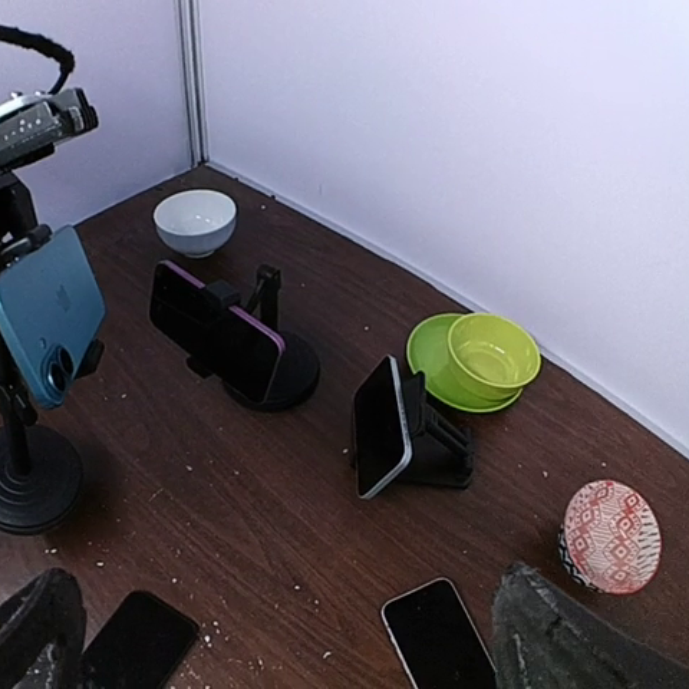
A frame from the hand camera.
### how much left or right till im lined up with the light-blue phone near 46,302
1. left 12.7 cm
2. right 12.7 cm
1

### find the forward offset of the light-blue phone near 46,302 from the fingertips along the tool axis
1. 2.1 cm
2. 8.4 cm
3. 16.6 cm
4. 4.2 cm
3

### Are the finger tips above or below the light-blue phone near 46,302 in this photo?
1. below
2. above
1

